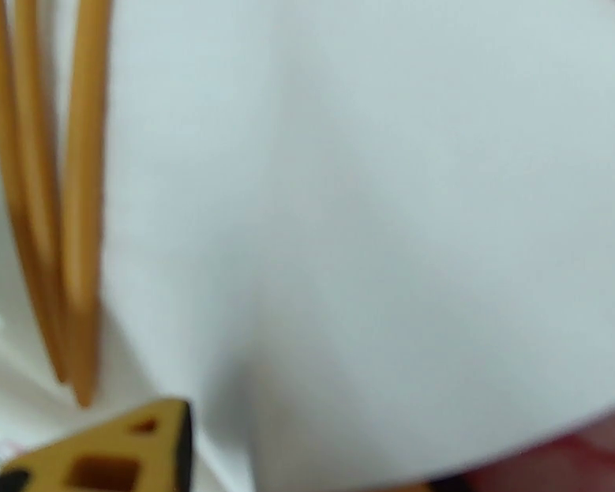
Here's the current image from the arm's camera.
### Does pixel (287, 28) lie farther from the camera than pixel (27, 318)? Write 1 for yes and 0 for no.
0

### Any idea how far pixel (233, 163) is from the utensils at (91, 100)?
3.5 cm

### Is pixel (376, 61) at a shallower depth than pixel (292, 344)? Write 1 for yes and 0 for no.
1

### Between pixel (554, 299) and pixel (27, 318), how far is it?
14.0 cm

### How far into the scene is the utensils at (91, 100), counting from the camera?
9.6 cm

